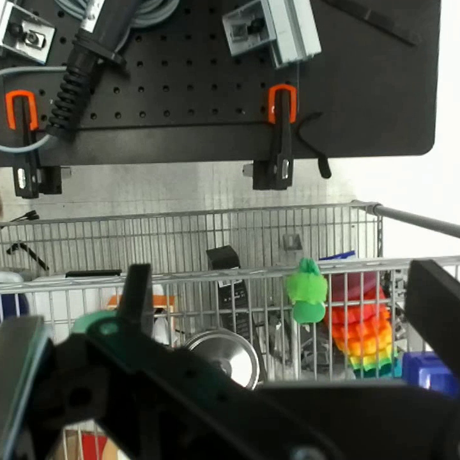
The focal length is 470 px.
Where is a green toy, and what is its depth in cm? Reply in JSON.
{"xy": [306, 290], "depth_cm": 54.1}
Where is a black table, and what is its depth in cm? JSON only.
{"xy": [172, 143], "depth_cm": 51.3}
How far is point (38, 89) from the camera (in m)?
0.490
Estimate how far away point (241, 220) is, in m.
1.216
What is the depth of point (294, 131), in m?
0.513
